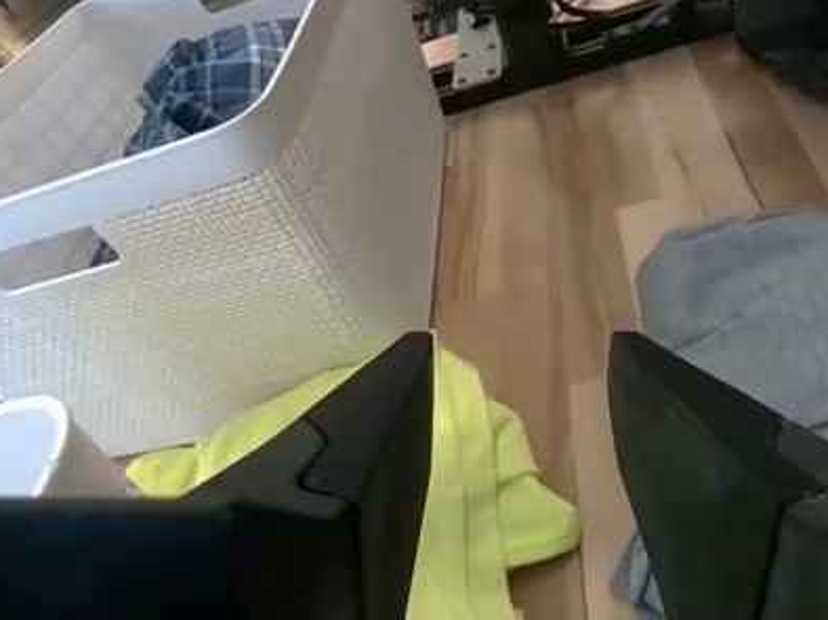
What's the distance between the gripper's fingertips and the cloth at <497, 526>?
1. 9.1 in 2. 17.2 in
1.

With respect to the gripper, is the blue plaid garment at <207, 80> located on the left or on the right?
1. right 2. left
2.

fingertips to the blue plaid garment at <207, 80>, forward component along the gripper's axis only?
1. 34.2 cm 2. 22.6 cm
1.

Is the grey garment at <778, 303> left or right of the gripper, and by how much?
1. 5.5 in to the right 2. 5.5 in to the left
1.

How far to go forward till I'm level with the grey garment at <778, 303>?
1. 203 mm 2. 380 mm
1.

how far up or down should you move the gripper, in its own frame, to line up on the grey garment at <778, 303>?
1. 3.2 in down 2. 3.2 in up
1.

